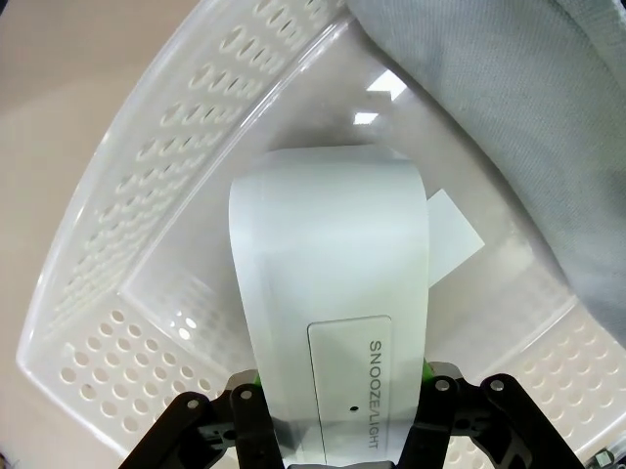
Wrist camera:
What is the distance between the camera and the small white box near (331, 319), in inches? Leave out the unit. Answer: 3.1
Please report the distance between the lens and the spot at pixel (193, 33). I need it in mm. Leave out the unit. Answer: 64
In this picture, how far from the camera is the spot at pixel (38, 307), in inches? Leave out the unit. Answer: 3.8
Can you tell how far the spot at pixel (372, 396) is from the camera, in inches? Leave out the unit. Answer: 3.5
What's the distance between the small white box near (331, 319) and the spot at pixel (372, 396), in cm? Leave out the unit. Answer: 2.8
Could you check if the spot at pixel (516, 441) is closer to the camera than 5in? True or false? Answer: true
